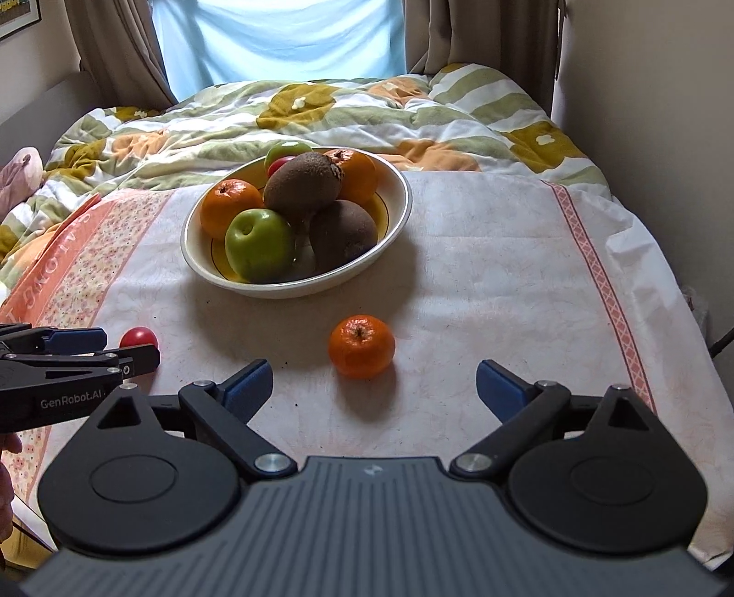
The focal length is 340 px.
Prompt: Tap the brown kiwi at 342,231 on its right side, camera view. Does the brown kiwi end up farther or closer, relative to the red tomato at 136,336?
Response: Closer.

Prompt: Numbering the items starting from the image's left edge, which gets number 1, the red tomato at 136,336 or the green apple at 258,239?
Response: The red tomato.

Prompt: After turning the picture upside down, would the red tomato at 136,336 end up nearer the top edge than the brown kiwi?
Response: Yes.

